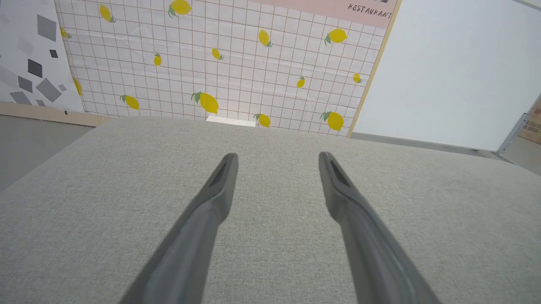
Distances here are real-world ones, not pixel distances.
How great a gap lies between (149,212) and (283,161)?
0.657ft

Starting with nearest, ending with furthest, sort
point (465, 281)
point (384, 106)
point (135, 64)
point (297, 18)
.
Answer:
point (465, 281) < point (297, 18) < point (135, 64) < point (384, 106)

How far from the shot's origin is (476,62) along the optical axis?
989 millimetres

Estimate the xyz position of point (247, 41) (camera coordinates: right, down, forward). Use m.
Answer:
(-0.083, -0.398, 0.790)

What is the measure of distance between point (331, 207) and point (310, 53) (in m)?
0.83

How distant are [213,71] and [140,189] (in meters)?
0.69

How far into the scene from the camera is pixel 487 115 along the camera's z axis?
3.732 ft

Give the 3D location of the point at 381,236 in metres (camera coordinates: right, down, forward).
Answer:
(0.037, 0.031, 0.068)

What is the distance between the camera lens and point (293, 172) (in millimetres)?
317

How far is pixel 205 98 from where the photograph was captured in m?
0.91

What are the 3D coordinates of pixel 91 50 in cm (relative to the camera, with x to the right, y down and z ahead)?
(-70.4, -37.4, 79.0)

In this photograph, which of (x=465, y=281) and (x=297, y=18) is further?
(x=297, y=18)

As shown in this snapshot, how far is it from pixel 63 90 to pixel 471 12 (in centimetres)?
186.6

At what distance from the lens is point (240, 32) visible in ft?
2.54

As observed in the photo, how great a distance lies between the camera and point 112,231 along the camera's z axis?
20.2cm

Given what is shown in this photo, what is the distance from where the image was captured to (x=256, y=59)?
825mm

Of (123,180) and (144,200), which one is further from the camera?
(123,180)

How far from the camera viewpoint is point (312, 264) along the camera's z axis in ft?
0.66

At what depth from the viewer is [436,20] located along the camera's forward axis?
89.6 cm

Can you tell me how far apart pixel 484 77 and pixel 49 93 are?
212.3cm

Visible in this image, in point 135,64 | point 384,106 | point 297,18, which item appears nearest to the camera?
point 297,18

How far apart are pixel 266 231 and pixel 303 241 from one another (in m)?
0.04

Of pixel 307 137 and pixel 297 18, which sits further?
pixel 297 18
